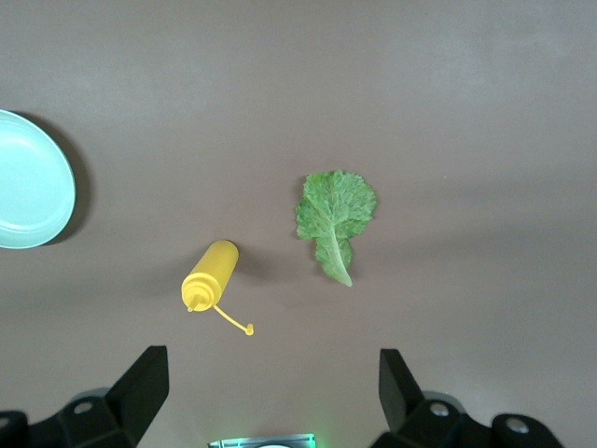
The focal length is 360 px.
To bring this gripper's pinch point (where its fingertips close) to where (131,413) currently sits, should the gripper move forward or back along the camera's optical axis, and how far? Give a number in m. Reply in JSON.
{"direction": "back", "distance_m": 0.046}

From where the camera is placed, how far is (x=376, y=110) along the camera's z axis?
19.84 inches

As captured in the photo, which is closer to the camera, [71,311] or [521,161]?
[521,161]

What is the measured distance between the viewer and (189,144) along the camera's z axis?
51.4cm

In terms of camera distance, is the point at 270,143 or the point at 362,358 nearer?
the point at 270,143

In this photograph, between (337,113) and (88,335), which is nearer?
(337,113)

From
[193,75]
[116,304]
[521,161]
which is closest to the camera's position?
[193,75]

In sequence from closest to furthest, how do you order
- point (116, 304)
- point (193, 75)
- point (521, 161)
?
point (193, 75) < point (521, 161) < point (116, 304)

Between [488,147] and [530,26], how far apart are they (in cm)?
16.1

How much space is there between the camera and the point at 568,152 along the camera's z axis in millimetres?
523

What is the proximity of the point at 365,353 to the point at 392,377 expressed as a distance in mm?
521

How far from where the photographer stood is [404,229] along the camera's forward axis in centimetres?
55.3

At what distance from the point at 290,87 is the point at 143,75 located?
0.201 m

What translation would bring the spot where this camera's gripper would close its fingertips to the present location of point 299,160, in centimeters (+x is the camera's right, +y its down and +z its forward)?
(1.0, -15.4, 35.9)

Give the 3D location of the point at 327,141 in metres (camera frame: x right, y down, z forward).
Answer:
(0.039, -0.120, 0.516)

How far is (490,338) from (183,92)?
621mm

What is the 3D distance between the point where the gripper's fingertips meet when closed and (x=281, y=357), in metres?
0.482

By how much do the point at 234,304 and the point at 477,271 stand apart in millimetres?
393

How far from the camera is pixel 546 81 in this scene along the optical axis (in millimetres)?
495

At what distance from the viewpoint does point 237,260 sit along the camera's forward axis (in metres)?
0.555

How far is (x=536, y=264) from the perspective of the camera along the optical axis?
0.571 meters

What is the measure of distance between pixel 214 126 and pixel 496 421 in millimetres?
486

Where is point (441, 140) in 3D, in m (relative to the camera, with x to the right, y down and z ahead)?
(0.202, -0.122, 0.516)

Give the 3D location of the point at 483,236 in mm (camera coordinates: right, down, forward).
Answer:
(284, 17, 558)

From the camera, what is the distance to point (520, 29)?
0.477 metres

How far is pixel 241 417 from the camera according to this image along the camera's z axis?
65.1cm

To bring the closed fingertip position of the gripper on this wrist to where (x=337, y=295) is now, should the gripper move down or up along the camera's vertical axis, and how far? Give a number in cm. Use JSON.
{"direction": "down", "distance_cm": 5.3}
